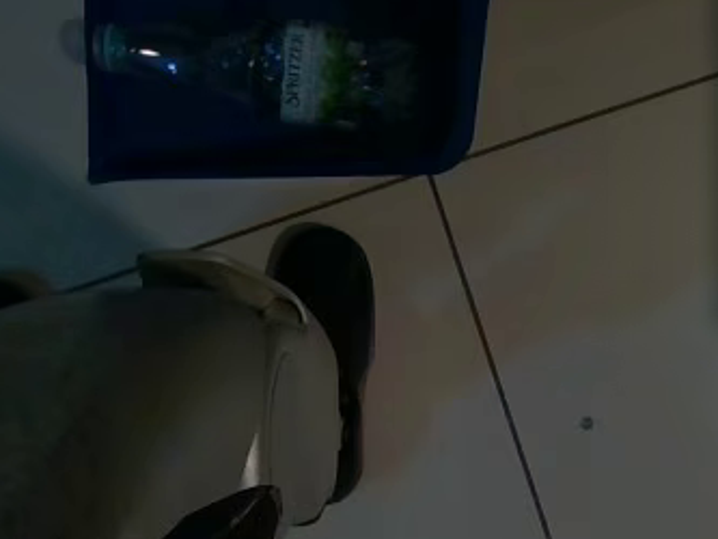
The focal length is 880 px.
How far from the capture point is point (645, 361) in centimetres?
59.8

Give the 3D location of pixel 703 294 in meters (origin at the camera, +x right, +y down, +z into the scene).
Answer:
(0.243, 0.017, 0.593)

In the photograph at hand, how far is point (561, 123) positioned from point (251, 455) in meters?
0.430

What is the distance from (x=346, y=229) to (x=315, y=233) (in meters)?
0.021

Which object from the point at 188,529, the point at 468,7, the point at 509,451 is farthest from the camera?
the point at 509,451

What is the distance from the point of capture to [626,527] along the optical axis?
603 mm

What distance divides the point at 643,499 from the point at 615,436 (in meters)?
0.051

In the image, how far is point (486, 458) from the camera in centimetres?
60.8

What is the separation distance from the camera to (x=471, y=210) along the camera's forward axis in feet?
1.938

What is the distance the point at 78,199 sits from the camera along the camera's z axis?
0.593 m

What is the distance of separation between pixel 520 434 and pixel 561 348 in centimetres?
6.9

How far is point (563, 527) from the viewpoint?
611mm

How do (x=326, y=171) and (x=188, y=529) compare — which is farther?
(x=326, y=171)

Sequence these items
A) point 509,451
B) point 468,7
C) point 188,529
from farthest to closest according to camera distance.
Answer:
point 509,451 → point 468,7 → point 188,529

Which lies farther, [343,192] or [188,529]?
[343,192]

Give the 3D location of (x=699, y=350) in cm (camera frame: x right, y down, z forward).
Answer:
(24.1, 5.7, 59.2)

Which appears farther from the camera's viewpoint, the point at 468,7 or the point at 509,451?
the point at 509,451

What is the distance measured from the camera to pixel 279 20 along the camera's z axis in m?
0.563

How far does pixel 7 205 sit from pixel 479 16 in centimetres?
33.0

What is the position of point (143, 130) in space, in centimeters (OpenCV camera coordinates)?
(-13.3, -8.6, 57.4)

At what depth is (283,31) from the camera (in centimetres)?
54.2

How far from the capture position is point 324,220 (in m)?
0.597

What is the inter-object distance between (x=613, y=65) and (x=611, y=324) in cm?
17.5
